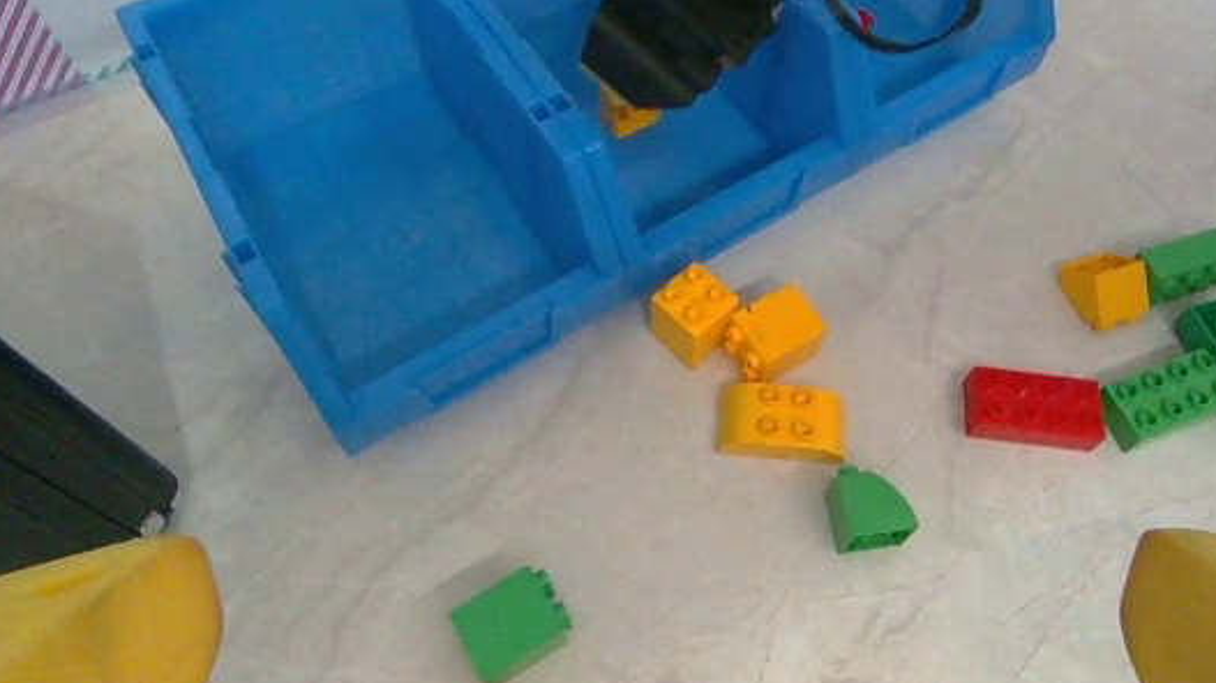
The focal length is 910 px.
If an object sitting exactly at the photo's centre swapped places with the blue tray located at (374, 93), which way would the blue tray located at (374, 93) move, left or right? Right
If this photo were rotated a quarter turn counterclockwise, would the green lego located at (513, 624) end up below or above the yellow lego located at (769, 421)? Below
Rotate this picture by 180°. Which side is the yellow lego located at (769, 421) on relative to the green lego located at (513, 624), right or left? Left
